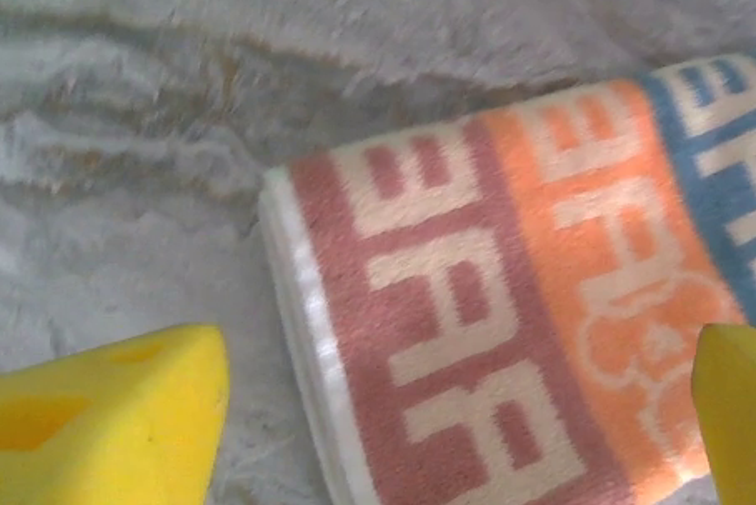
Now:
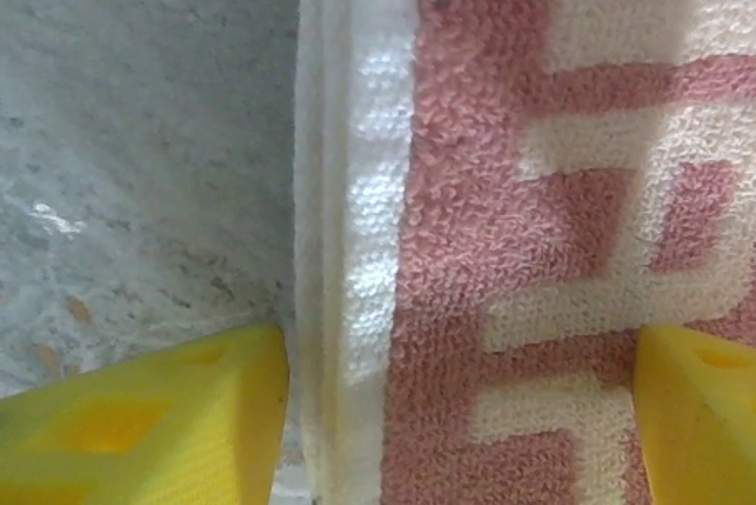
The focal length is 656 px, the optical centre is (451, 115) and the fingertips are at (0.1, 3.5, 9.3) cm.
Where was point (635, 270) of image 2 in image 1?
[455, 325]
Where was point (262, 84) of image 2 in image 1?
[263, 313]
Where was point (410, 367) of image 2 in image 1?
[362, 398]
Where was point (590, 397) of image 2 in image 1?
[465, 400]
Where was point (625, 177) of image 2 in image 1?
[423, 279]
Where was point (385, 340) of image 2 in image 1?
[343, 384]
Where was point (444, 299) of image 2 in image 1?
[364, 356]
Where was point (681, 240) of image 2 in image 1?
[470, 303]
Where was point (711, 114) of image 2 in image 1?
[445, 240]
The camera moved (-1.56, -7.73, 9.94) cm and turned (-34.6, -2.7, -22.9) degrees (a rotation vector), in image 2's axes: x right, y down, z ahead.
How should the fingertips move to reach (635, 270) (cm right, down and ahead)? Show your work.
Same point in image 1: (455, 325)
Lens distortion: small
With the camera's turn undone = (455, 325) rotated by (34.6, 2.7, 22.9) degrees = (485, -82)
Parallax in y = -82 - 270 = -352 px
Pixels from centre = -82 - 115 = -197 px
Depth = (focal length * move down - pixels from centre * move ahead) / parallax = (656 * (-7.73) - (-197) * 9.94) / (-352) = (-5070.88 - (-1958.18)) / (-352) = -3112.7 / (-352) = 8.8 cm
Right of the camera = (x - centre x) * depth / focal length = (635 - 451) * 8.8 / 656 = 2.5 cm
Down from the camera = (y - centre y) * depth / focal length = (270 - 115) * 8.8 / 656 = 2.1 cm
Offset = (right, down, depth) - fingertips = (2.5, 2.1, 8.8) - (0.1, 3.5, 9.3) = (2.4, -1.4, -0.5) cm
Between the fingers? maybe
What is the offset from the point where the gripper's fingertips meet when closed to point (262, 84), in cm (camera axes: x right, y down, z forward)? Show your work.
Same point in image 1: (263, 313)
Lens distortion: small
With the camera's turn undone = (263, 313) rotated by (34.6, 2.7, 22.9) degrees = (308, -172)
Parallax in y = -172 - 84 = -256 px
Pixels from centre = -172 - 115 = -287 px
Depth = (focal length * move down - pixels from centre * move ahead) / parallax = (656 * (-7.73) - (-287) * 9.94) / (-256) = (-5070.88 - (-2852.78)) / (-256) = -2218.1 / (-256) = 8.7 cm
Right of the camera = (x - centre x) * depth / focal length = (262 - 451) * 8.7 / 656 = -2.5 cm
Down from the camera = (y - centre y) * depth / focal length = (84 - 115) * 8.7 / 656 = -0.4 cm
Offset = (right, down, depth) - fingertips = (-2.5, -0.4, 8.7) - (0.1, 3.5, 9.3) = (-2.6, -3.9, -0.6) cm
Between the fingers? no
